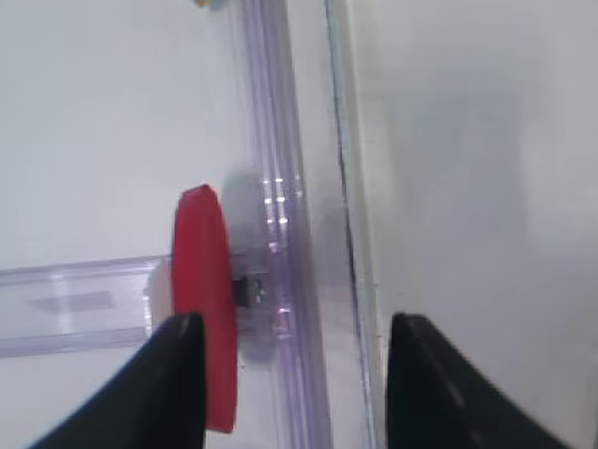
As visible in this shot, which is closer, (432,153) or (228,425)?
(228,425)

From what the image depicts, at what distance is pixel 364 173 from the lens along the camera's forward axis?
0.271 meters

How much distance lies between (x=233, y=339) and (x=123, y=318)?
5.8cm

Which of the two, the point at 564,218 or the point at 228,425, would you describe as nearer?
the point at 228,425

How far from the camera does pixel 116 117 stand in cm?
27.4

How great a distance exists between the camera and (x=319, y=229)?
27.4 cm

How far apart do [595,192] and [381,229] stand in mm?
83

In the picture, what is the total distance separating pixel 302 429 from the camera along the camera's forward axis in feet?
0.937

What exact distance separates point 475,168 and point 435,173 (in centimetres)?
1.6

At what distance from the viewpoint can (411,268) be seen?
277 millimetres

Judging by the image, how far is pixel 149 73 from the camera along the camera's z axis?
272 millimetres

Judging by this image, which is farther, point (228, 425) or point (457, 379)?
point (228, 425)

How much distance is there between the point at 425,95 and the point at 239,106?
73mm

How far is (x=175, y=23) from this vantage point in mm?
269

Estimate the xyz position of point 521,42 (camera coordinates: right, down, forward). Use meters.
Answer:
(0.085, -0.070, 0.267)

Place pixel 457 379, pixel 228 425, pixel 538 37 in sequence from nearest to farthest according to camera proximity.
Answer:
1. pixel 457 379
2. pixel 228 425
3. pixel 538 37

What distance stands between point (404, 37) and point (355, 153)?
0.160 feet

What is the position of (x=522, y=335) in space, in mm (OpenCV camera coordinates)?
(87, 43, 278)

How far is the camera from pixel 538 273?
27.6 centimetres

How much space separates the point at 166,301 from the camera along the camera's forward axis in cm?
28.0

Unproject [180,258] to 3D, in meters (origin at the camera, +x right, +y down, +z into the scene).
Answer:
(-0.034, 0.010, 0.205)

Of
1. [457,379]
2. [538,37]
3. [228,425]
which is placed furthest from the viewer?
[538,37]
